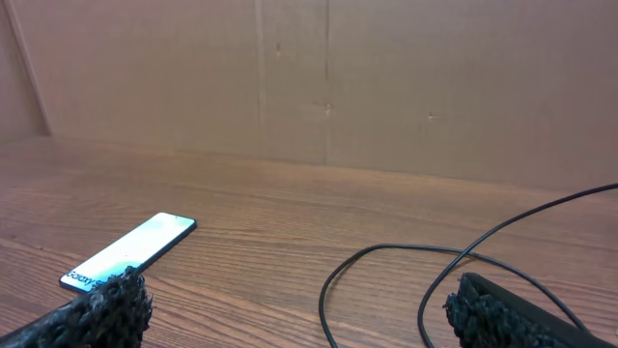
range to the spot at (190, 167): 66.2 cm
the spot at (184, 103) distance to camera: 71.3 cm
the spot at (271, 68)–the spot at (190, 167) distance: 26.7 cm
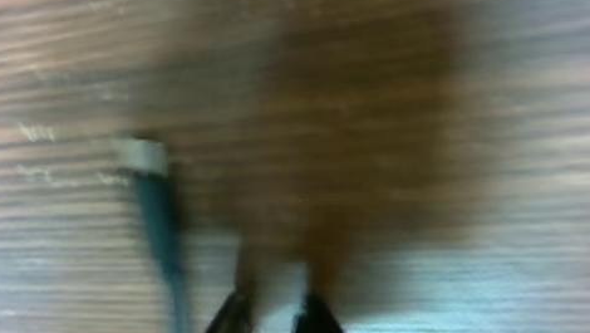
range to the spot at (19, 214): 10.2 cm
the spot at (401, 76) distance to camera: 7.6 cm
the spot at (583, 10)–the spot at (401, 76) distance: 3.0 cm
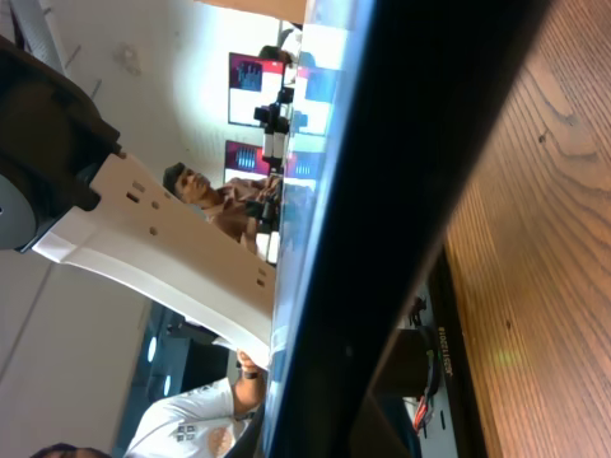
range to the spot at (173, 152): 415.5 cm
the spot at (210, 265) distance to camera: 28.0 cm
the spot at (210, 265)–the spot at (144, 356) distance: 429.9 cm
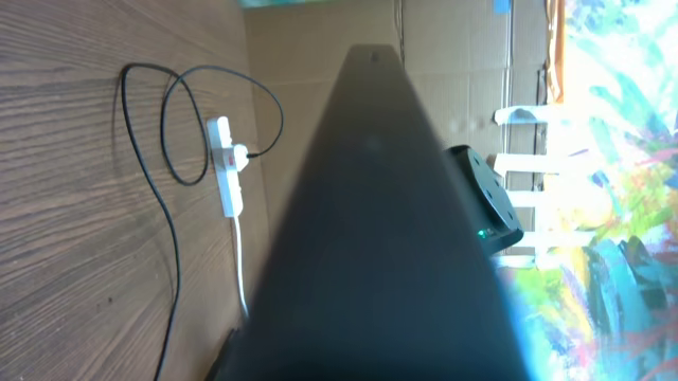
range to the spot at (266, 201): 106.9 cm
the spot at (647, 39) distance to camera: 95.3 cm
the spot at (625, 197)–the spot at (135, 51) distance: 131.5 cm
